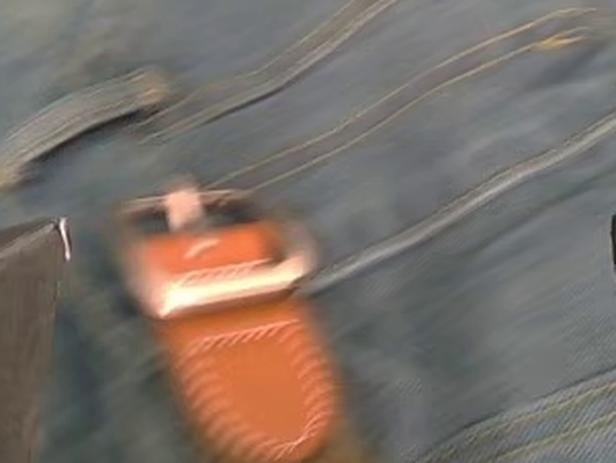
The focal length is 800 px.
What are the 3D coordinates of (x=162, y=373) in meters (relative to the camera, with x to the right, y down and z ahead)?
(-0.029, 0.028, 0.162)

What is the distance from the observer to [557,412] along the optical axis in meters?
0.153

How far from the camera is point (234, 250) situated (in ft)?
0.579

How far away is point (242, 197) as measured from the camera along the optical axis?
0.190 m

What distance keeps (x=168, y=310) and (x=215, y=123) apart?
2.21 inches

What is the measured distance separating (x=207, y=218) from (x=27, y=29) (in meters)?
0.083

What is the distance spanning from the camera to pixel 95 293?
0.584ft

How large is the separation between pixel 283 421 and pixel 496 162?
75 mm

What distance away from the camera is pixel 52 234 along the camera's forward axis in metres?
0.100

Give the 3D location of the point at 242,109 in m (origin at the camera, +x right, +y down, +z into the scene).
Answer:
(-0.017, -0.031, 0.204)

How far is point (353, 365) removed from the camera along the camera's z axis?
166 mm

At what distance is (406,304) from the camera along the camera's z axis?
170 millimetres

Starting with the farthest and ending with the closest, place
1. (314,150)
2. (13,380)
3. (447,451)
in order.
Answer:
(314,150) > (447,451) > (13,380)

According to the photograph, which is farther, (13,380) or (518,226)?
(518,226)

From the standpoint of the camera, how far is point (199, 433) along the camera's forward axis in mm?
154

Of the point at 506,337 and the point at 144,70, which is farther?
the point at 144,70

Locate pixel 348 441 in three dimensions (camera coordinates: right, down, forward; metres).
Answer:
(0.008, 0.040, 0.156)

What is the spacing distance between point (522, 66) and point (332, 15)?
0.178 feet

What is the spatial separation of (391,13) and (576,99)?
2.19 inches

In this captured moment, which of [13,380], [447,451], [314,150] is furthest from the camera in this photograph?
[314,150]

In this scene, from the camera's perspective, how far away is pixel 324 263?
0.178m

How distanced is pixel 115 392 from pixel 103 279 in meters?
0.028

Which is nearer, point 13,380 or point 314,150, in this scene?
point 13,380
